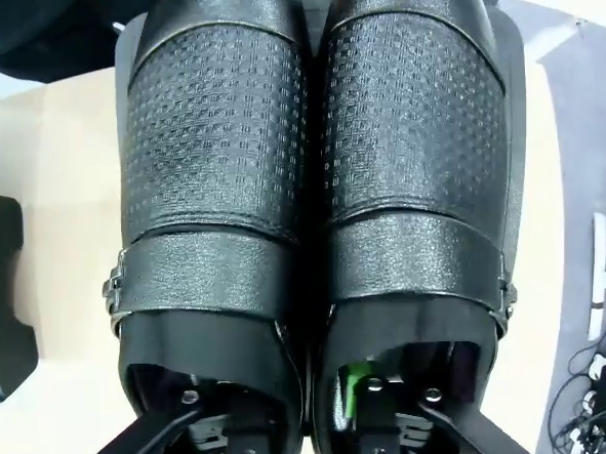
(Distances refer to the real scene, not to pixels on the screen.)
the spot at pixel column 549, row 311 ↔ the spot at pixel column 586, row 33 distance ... 157.0 cm
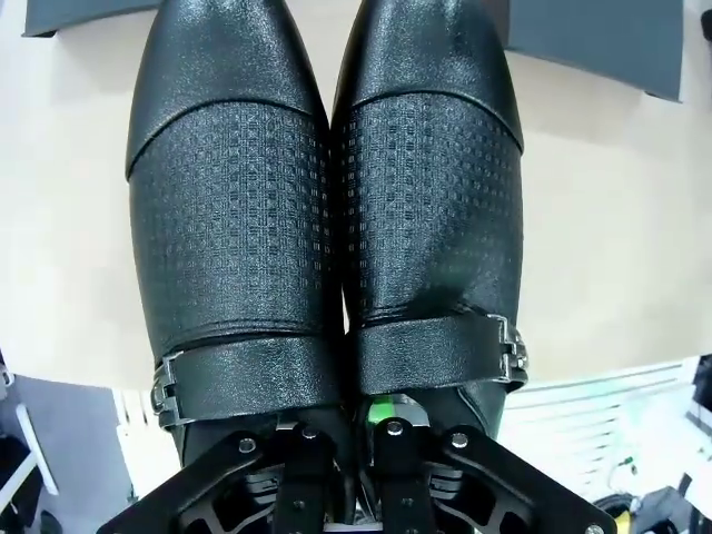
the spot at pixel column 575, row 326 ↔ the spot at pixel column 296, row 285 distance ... 37.1 cm
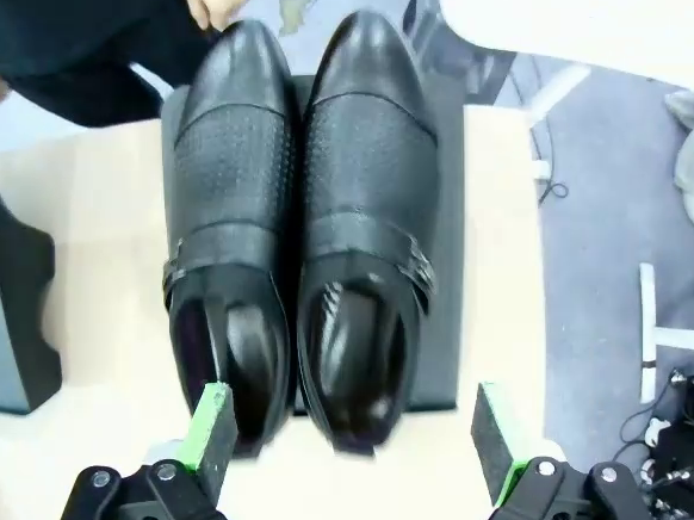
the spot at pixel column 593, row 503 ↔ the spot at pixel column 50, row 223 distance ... 49.4 cm
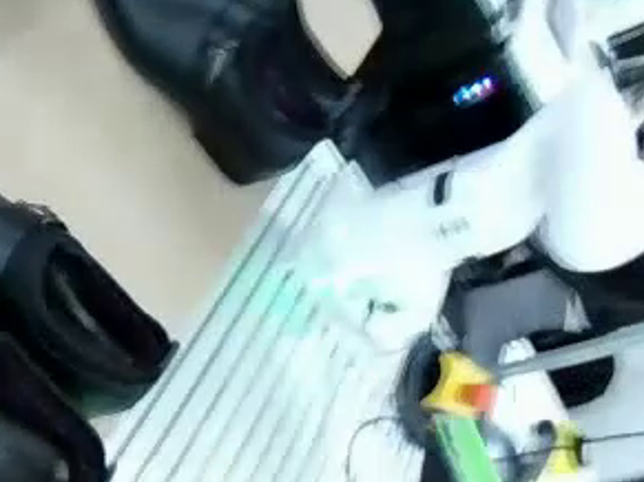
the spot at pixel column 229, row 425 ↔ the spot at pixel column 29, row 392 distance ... 45.7 cm
